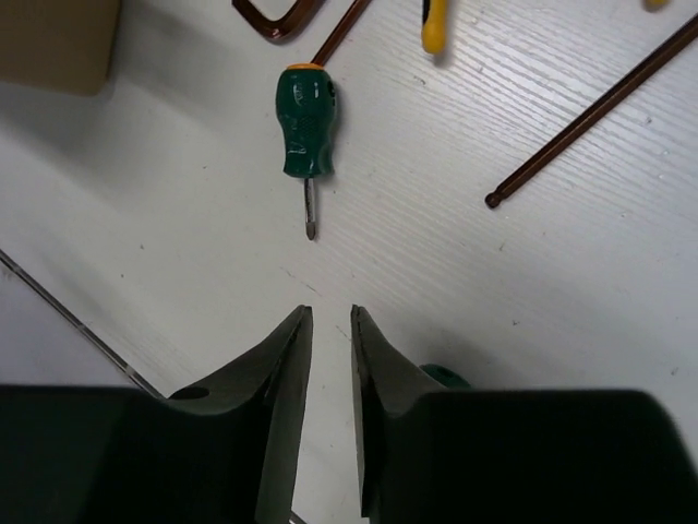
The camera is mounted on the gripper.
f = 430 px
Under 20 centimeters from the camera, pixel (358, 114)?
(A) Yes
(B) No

B

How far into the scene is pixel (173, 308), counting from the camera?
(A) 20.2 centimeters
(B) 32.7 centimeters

B

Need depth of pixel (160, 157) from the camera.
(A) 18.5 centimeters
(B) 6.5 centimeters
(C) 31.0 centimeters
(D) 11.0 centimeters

C

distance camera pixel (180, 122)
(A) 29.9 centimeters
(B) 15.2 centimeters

A

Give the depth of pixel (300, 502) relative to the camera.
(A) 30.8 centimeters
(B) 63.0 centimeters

A

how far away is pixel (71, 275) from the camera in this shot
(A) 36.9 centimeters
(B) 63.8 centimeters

A

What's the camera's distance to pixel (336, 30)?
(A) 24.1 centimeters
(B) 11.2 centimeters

A

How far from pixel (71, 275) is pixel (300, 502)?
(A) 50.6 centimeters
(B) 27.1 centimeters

B

